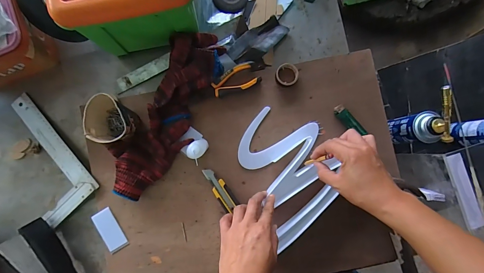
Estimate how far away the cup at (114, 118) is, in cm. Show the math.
Opposite edges: (82, 120), (139, 120)
Physical size across the line of sight ~ 10.8 cm
Apparent size = 139 - 82 = 57 px
Focal length ~ 280 px
Distance from the camera = focal length * physical size / apparent size = 280 * 10.8 / 57 = 53.1 cm
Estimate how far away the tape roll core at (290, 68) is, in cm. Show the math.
Opposite edges: (275, 74), (298, 74)
Physical size across the line of sight ~ 4.7 cm
Apparent size = 298 - 275 = 23 px
Distance from the camera = focal length * physical size / apparent size = 280 * 4.7 / 23 = 57.2 cm
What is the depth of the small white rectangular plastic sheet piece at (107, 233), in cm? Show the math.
Opposite edges: (99, 211), (121, 248)
Physical size across the line of sight ~ 8.4 cm
Apparent size = sqrt((121 - 99)**2 + (248 - 211)**2) = 43 px
Distance from the camera = focal length * physical size / apparent size = 280 * 8.4 / 43 = 54.7 cm
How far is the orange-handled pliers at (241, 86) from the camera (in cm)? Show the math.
Opposite edges: (212, 86), (252, 63)
Physical size across the line of sight ~ 9.2 cm
Apparent size = sqrt((252 - 212)**2 + (86 - 63)**2) = 46 px
Distance from the camera = focal length * physical size / apparent size = 280 * 9.2 / 46 = 56.0 cm
